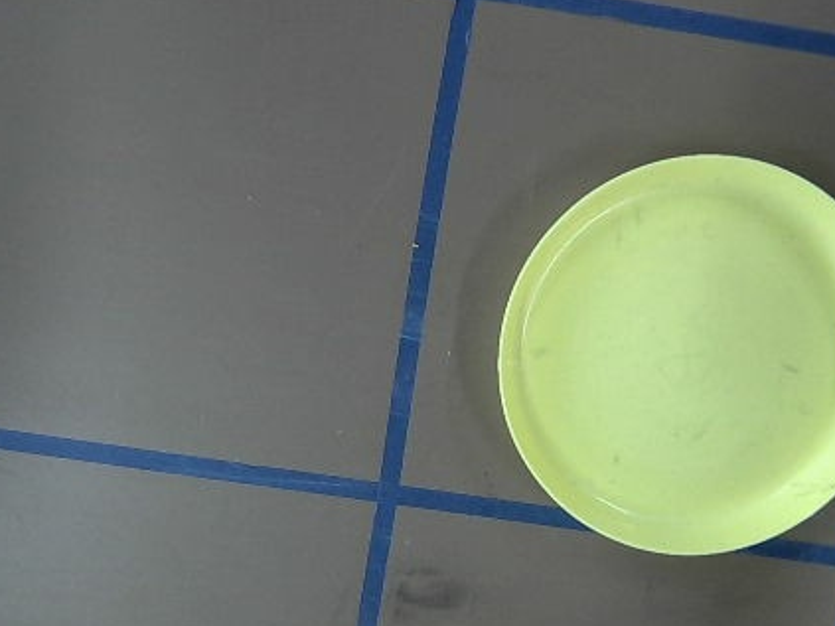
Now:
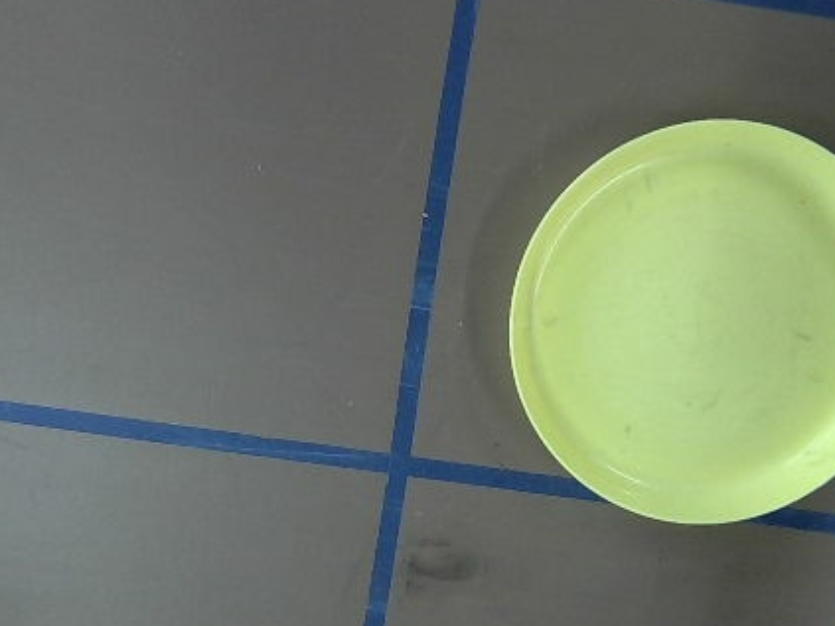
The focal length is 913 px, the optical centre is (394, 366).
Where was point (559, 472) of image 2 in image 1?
[548, 502]
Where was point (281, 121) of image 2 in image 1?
[272, 151]
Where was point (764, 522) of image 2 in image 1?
[752, 552]
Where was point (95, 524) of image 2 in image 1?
[84, 551]
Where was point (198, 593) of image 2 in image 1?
[186, 620]
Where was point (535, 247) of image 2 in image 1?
[525, 279]
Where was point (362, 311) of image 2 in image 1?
[352, 340]
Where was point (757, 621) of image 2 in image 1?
out of view
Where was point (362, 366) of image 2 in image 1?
[352, 395]
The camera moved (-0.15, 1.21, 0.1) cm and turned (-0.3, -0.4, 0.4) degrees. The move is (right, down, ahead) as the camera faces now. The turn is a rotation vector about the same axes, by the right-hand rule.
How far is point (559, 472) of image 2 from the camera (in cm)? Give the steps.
Same point in image 1: (548, 502)
Lens distortion: small
Without the rotation = (548, 502) rotated by (0.3, 0.4, -0.4) degrees = (555, 496)
Disparity in y = 496 - 472 = 24 px
Pixels from centre = 496 - 366 = 130 px
Depth = (focal length · move down - pixels from centre · move ahead) / disparity = (913 · 1.21 - 130 · 0.1) / 24 = (1104.73 - 13) / 24 = 1091.73 / 24 = 45.5 cm
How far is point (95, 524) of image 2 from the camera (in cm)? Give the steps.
Same point in image 1: (84, 551)
Lens distortion: small
Without the rotation = (84, 551) rotated by (0.3, 0.4, -0.4) degrees = (93, 548)
Disparity in y = 548 - 524 = 24 px
Pixels from centre = 548 - 366 = 182 px
Depth = (focal length · move down - pixels from centre · move ahead) / disparity = (913 · 1.21 - 182 · 0.1) / 24 = (1104.73 - 18.2) / 24 = 1086.53 / 24 = 45.3 cm
